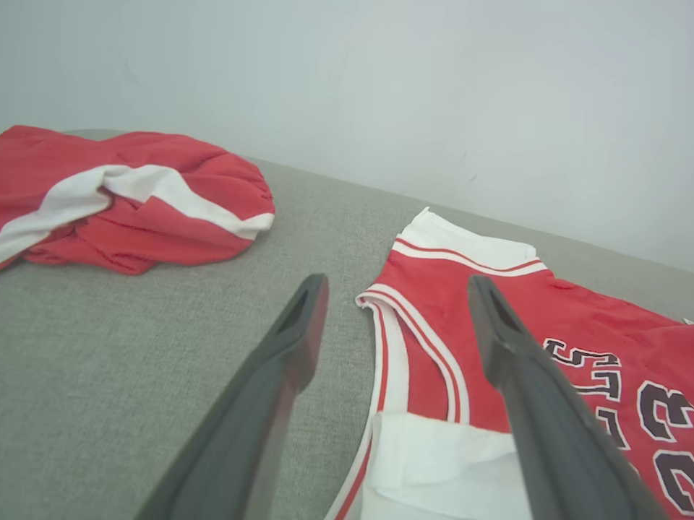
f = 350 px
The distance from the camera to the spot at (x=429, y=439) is 18 centimetres.
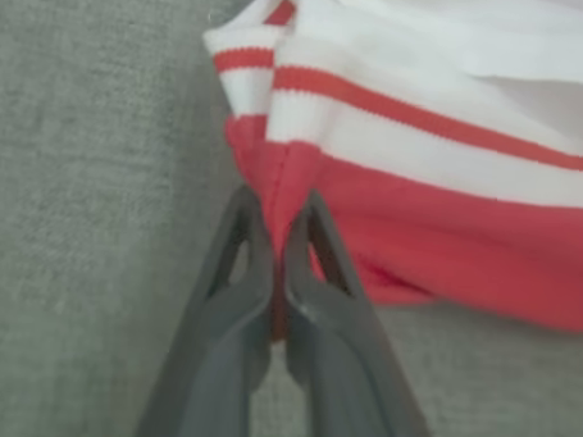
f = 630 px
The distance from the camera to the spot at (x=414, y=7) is 14 centimetres.
